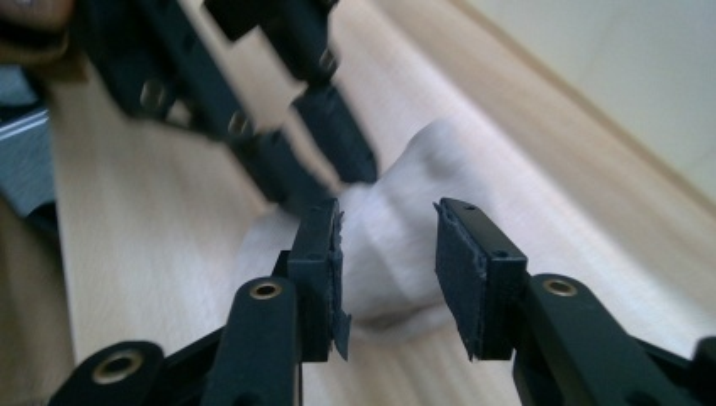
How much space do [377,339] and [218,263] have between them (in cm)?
7.3

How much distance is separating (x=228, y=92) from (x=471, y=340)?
3.37 inches

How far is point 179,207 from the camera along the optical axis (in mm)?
170

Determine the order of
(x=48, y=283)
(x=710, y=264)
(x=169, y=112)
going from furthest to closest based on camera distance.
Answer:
(x=48, y=283)
(x=710, y=264)
(x=169, y=112)

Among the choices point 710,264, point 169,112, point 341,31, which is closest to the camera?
point 169,112

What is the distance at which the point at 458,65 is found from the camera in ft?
0.653

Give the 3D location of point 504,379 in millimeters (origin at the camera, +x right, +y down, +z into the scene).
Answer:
(50, 61, 126)

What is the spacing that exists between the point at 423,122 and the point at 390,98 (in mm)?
23

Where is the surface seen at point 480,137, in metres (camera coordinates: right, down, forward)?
(0.059, -0.031, 0.175)

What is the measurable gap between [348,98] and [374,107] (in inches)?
0.58

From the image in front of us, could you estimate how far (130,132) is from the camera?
0.638 feet

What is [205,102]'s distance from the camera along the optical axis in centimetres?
9.6

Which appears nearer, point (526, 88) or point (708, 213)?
point (708, 213)

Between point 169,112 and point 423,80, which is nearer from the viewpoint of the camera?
point 169,112

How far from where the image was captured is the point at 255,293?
65 mm

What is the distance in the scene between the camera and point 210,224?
16.4 cm

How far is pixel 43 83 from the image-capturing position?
21.6cm

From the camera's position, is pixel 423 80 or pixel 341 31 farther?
pixel 341 31

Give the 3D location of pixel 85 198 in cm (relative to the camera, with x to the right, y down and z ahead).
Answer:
(-13.2, -0.2, 17.7)

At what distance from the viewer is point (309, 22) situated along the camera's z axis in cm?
11.6

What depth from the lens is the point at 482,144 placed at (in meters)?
0.173

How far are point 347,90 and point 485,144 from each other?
77mm

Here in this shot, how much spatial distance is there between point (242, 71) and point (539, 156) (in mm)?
164
